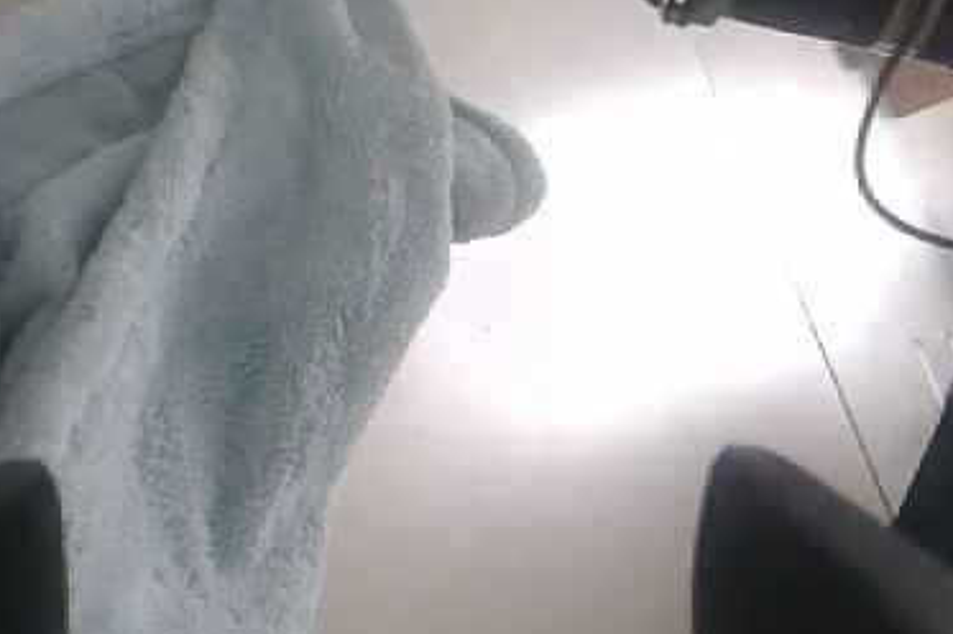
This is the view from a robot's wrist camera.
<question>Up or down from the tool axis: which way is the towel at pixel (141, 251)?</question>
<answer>down</answer>
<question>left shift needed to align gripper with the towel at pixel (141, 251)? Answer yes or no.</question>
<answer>yes</answer>
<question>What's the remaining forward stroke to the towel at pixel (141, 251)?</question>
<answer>0.192 m</answer>
